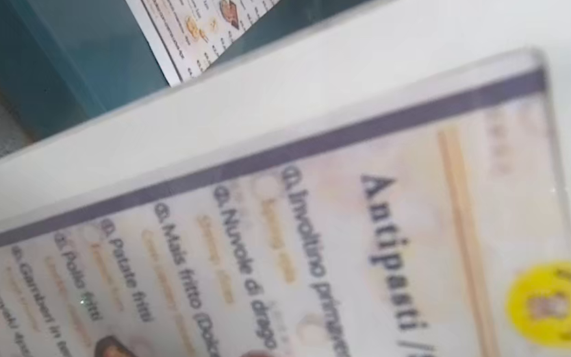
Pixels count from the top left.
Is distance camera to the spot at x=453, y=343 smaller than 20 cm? Yes
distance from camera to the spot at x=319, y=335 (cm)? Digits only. 8.3
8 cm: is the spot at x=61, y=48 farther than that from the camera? Yes
